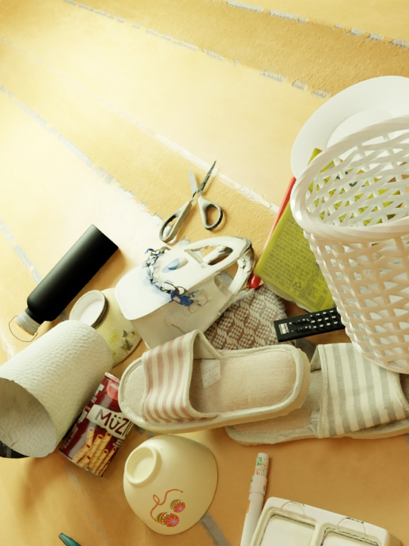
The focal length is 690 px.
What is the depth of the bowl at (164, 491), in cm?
82.5
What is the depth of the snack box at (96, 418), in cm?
93.0
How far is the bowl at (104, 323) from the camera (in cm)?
106.5
